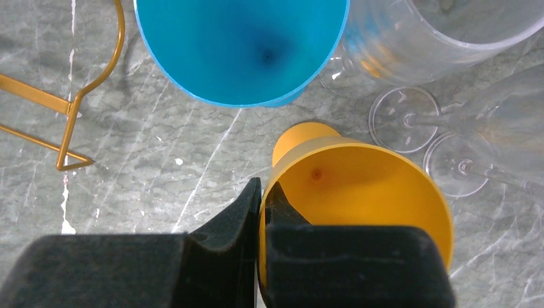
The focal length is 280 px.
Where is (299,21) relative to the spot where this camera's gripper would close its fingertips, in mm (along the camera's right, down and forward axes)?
(20, -102, 28)

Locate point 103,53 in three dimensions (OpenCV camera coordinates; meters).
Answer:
(-0.168, -0.096, 0.266)

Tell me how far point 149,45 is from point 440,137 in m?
0.263

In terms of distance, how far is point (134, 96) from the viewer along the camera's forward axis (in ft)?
0.888

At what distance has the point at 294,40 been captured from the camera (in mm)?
196

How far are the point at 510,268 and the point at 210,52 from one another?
1.152 feet

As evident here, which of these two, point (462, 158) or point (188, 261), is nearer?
point (188, 261)

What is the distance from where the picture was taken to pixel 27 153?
0.924 ft

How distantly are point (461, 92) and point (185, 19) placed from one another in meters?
0.254

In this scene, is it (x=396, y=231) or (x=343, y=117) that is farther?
(x=343, y=117)

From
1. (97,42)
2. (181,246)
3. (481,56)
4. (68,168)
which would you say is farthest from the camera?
(97,42)

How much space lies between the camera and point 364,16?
0.120 metres

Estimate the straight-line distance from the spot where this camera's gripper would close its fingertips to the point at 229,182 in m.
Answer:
0.137

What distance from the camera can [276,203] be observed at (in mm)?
105

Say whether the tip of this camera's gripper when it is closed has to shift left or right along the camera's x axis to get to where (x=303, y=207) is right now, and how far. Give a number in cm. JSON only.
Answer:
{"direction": "right", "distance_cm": 2.2}

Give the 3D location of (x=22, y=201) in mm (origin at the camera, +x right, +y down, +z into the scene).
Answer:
(-266, 51, 288)

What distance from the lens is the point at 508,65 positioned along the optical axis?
25.6 centimetres

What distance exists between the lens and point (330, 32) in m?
0.116

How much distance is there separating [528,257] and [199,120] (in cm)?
36.0

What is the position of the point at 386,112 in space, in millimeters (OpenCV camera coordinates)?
(105, -38, 265)

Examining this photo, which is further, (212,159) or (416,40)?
(212,159)

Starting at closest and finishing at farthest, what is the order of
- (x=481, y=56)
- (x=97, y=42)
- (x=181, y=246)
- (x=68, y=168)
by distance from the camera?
(x=181, y=246) → (x=481, y=56) → (x=68, y=168) → (x=97, y=42)

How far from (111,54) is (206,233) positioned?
26.2cm

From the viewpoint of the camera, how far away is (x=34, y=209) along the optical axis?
0.289 m

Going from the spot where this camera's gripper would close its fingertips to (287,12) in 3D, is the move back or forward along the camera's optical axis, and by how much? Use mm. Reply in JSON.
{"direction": "forward", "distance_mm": 26}

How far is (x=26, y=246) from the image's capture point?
0.295m

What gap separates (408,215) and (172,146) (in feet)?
0.732
